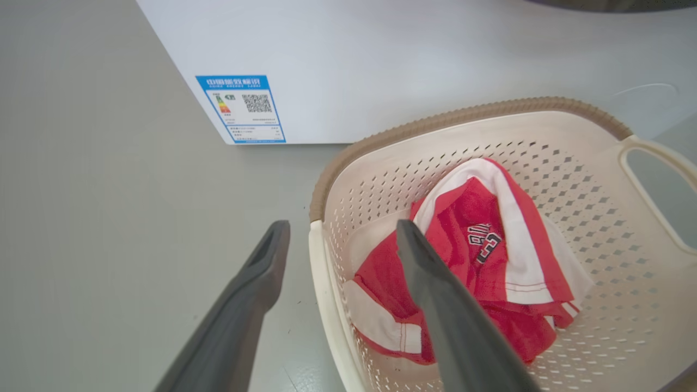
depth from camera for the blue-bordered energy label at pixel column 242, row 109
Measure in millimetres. 304 mm
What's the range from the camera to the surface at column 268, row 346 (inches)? 11.2 in
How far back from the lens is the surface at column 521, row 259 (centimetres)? 23.9 cm
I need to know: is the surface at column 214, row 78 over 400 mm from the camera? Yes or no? no
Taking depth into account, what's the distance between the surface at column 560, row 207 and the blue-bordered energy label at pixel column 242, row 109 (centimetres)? 38.2 cm
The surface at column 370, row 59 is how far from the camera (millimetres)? 245 mm
